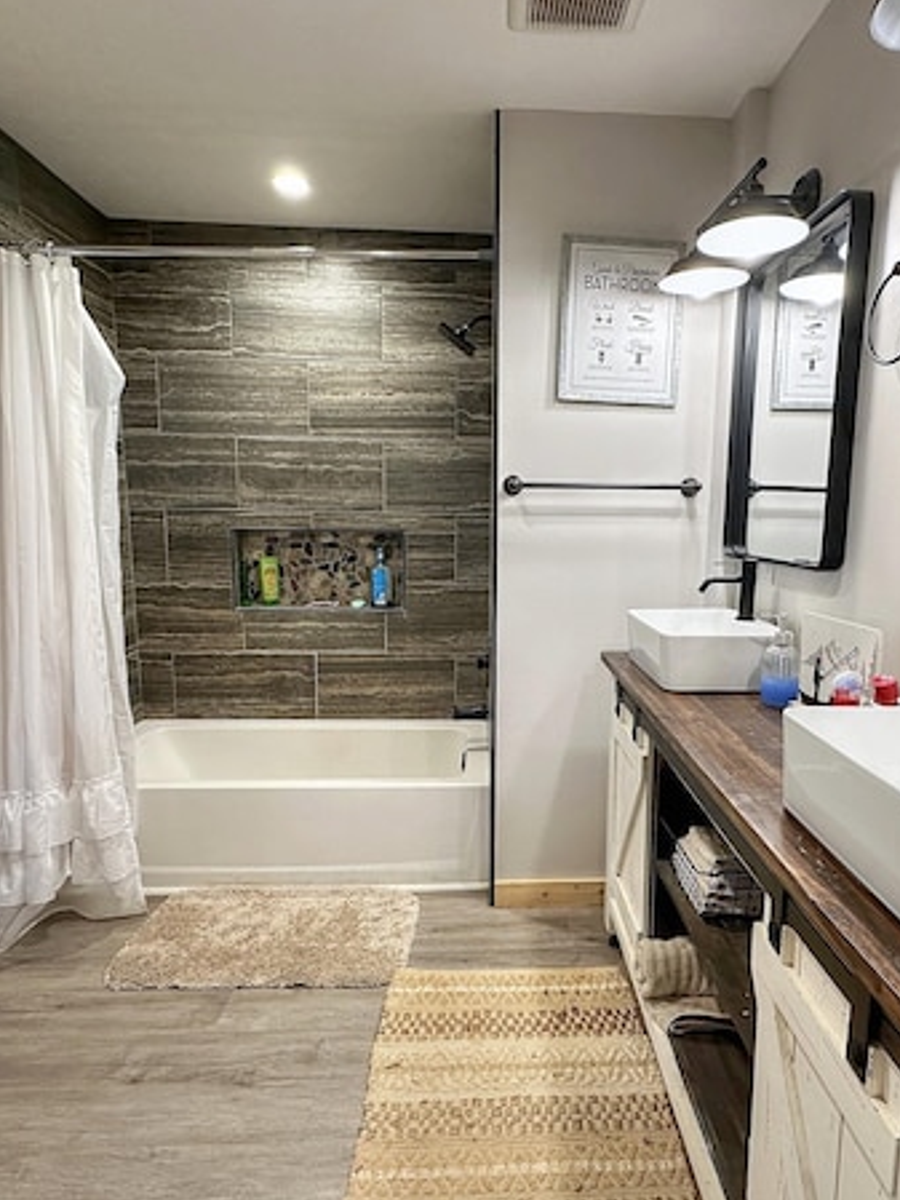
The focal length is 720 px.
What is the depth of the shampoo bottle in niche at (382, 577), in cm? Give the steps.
Endpoints: (381, 546), (381, 608)
Physical size: about 27.5 cm
Size in pixels = 608 - 546 = 62 px
Depth = focal length * physical size / size in pixels = 720 * 27.5 / 62 = 319.4 cm
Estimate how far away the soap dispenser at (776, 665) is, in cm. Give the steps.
Endpoints: (780, 620), (780, 709)
Physical size: about 20.5 cm
Size in pixels = 709 - 620 = 89 px
Depth = focal length * physical size / size in pixels = 720 * 20.5 / 89 = 165.8 cm
